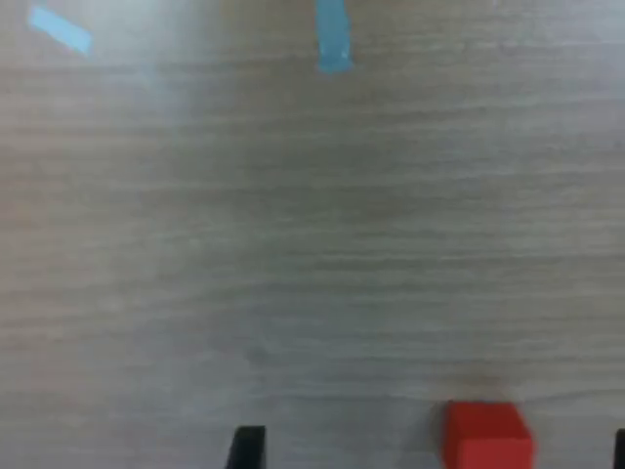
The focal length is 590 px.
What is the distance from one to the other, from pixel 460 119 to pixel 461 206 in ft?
0.100

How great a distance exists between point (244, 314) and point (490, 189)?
0.331 ft

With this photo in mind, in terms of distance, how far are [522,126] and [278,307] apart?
108 millimetres

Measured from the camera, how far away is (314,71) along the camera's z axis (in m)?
0.206

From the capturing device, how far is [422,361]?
0.745ft

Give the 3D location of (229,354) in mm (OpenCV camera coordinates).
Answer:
(-31, 45, 229)

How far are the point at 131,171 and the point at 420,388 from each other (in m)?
0.135

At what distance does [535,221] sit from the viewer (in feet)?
0.703

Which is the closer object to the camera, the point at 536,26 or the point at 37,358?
the point at 536,26

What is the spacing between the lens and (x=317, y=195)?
0.215 m

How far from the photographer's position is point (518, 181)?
212mm

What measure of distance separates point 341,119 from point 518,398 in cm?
12.5

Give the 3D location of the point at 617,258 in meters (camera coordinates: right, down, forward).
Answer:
(0.110, 0.008, 0.216)

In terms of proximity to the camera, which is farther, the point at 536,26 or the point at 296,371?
the point at 296,371

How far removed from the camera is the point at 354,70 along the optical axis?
0.675 ft

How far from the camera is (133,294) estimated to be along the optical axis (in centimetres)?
22.5

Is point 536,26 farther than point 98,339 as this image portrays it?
No

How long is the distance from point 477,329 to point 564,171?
6.5 centimetres

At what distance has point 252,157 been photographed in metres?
0.213

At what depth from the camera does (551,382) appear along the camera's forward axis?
0.227 metres

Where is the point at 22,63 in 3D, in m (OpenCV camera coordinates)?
(-0.100, -0.060, 0.209)
